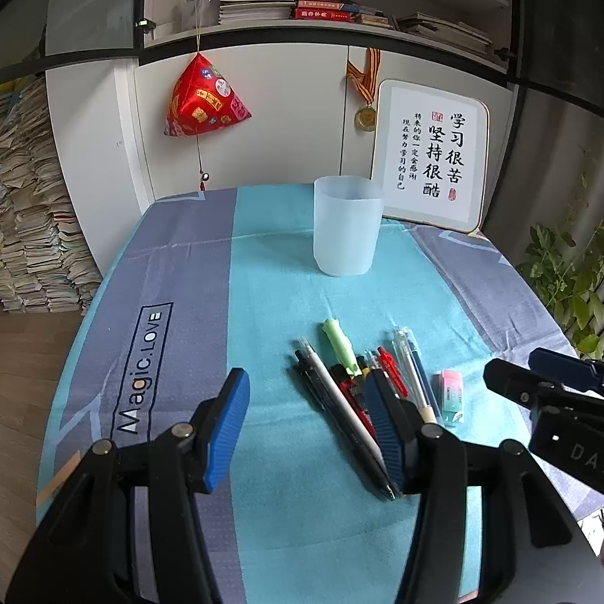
Query: Which direction, left or right as seen in the image, should the red pouch located at (205, 103) be nudged to get it closer to the black pen located at (313, 384)?
Result: right
Query: Excluding the object nearer the left edge of the view, which one remains, the frosted white cup located at (349, 204) or the red pouch located at (205, 103)?
Result: the frosted white cup
Query: If this photo were rotated 180 degrees, which would then sit nearer the top edge, the red pouch located at (205, 103) or the black pen located at (313, 384)?
Result: the black pen
Query: If your eyes travel down the frame, which of the black pen located at (313, 384) or the red pouch located at (205, 103) is the final one they meet?
Result: the black pen
Query: Suppose the image is mirrored top-to-bottom; is the frosted white cup located at (349, 204) then positioned lower in it than the green highlighter located at (341, 344)?
Result: yes
